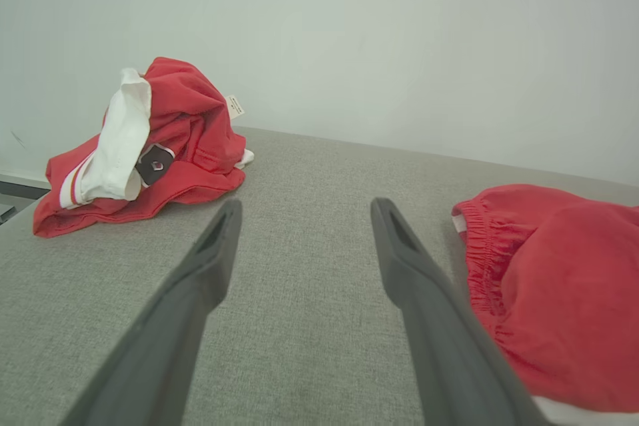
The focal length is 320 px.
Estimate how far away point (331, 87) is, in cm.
61.8
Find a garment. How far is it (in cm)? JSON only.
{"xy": [166, 150], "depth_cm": 28.2}
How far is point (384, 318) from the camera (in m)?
0.225
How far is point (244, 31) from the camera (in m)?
0.590
